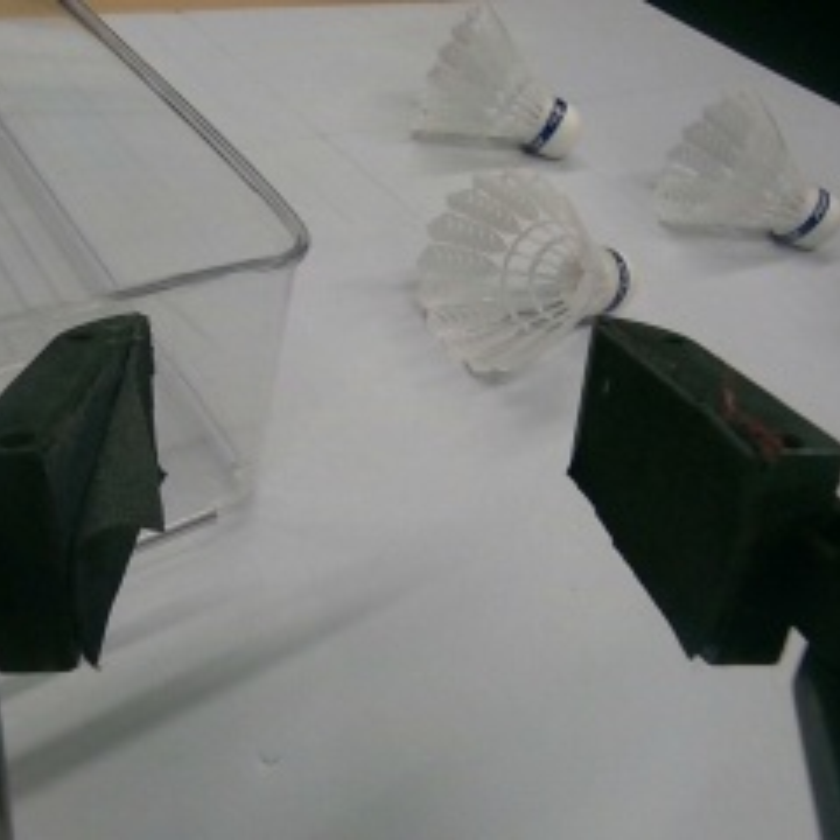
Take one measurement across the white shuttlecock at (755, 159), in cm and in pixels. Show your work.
Real size: about 5.3 cm
Endpoints: (744, 230), (765, 106)
Apparent size = sqrt((765 - 744)^2 + (230 - 106)^2) = 126 px
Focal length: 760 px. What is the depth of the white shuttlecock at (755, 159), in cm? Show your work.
Distance from the camera = focal length * real size / apparent size = 760 * 5.3 / 126 = 32.0 cm
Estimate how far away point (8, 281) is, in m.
0.239
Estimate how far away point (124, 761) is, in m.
0.145
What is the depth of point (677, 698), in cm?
17.8
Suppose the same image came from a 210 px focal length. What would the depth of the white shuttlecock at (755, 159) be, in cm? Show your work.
Distance from the camera = focal length * real size / apparent size = 210 * 5.3 / 126 = 8.8 cm
